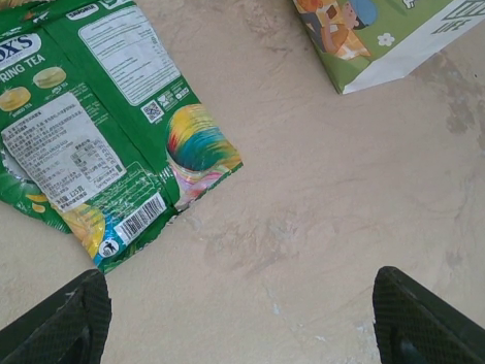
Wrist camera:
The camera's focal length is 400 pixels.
Does the green packet at (x=70, y=76) fall inside the left half of the frame? yes
Which vertical rule-of-thirds line is the green packet at (x=70, y=76) farther from: right or left? right
